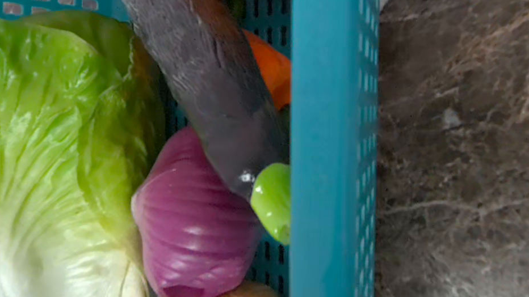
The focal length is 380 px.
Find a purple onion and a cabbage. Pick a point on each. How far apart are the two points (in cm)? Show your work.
Purple onion: pixel (200, 227), depth: about 14.7 cm
Cabbage: pixel (10, 116), depth: about 15.9 cm
Difference across the image: about 9.2 cm
Depth difference = 15.9 - 14.7 = 1.2 cm
Distance = sqrt(difference across the image^2 + depth difference^2) = sqrt(9.2^2 + 1.2^2) = 9.3 cm
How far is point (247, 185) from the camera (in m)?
0.13
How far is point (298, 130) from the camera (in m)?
0.07
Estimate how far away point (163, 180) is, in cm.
15.2
